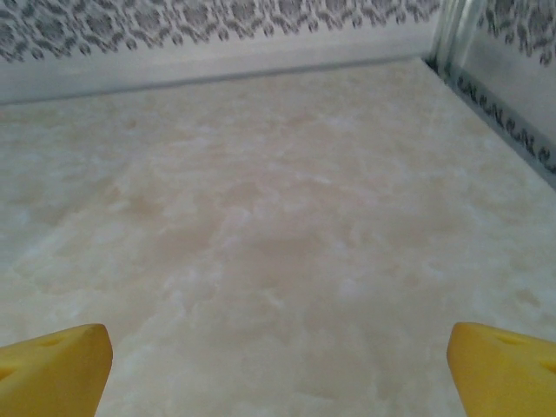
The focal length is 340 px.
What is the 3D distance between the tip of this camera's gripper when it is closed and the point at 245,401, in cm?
10.9

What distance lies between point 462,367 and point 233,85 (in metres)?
0.412

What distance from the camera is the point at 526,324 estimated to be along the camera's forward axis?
200 mm

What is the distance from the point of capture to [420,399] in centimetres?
17.6

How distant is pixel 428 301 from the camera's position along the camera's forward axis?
21.4 cm

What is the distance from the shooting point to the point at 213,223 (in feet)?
0.883

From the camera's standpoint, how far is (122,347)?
203 millimetres

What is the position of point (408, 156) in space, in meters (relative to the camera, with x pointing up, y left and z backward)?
(0.051, -0.121, -0.315)

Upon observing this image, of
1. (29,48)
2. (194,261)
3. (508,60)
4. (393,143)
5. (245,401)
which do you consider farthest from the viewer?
(29,48)

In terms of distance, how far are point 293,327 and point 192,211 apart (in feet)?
0.423

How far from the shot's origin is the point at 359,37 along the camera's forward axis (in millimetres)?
467

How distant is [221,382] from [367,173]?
0.671 ft

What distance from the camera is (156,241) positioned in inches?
10.24

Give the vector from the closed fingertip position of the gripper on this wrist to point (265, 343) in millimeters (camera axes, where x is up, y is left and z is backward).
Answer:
(-42, 8, -107)

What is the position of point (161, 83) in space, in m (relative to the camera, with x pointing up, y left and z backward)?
(0.178, 0.162, -0.470)

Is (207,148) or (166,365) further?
(207,148)

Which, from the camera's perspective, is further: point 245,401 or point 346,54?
point 346,54

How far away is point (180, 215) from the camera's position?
0.277 metres

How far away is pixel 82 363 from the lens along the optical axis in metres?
0.081

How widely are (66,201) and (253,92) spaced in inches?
9.40

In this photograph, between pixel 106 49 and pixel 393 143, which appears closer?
pixel 393 143

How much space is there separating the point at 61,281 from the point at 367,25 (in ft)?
1.520

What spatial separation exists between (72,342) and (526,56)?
47.5 centimetres

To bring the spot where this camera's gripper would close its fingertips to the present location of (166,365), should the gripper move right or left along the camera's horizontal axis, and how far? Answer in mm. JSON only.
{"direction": "left", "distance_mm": 65}

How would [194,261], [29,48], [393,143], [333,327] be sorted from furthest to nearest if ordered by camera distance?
[29,48] → [393,143] → [194,261] → [333,327]

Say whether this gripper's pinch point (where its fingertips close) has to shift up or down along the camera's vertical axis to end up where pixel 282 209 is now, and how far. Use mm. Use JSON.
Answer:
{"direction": "up", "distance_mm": 37}

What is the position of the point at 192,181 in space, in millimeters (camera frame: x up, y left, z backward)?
(28, 77, -306)
